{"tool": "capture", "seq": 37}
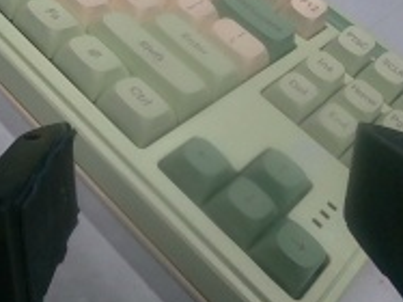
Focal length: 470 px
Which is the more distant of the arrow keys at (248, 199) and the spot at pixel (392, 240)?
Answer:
the arrow keys at (248, 199)
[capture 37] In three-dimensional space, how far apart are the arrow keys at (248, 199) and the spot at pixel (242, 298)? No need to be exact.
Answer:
1 in
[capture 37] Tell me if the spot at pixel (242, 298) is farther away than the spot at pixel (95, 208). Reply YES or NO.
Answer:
NO
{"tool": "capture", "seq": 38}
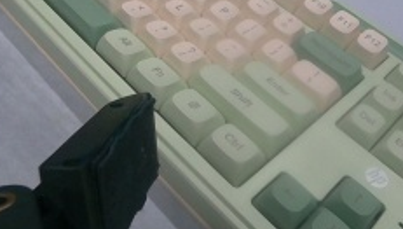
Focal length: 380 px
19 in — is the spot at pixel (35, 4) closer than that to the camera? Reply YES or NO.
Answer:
YES
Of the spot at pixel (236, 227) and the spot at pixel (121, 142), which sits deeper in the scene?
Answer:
the spot at pixel (236, 227)
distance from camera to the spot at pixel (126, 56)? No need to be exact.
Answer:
7 in
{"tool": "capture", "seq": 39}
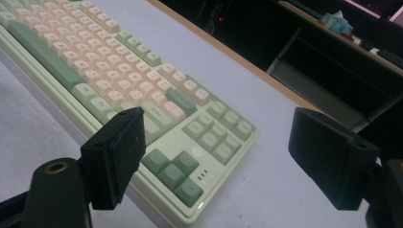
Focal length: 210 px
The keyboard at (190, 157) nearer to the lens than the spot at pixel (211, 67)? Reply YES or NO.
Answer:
YES
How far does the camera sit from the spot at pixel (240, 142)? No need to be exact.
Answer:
9 in
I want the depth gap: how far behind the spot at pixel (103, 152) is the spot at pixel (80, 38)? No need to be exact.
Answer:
8 in
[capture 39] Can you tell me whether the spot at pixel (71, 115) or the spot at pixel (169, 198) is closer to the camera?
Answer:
the spot at pixel (169, 198)
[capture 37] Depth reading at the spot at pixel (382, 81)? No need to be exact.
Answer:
8 in
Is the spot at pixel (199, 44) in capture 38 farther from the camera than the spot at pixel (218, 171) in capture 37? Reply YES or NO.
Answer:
YES
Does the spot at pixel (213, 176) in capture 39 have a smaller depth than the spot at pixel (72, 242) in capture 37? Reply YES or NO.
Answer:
NO
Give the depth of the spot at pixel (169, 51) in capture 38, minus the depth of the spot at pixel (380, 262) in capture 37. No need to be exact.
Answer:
3 in
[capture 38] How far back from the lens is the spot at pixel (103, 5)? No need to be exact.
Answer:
8 in
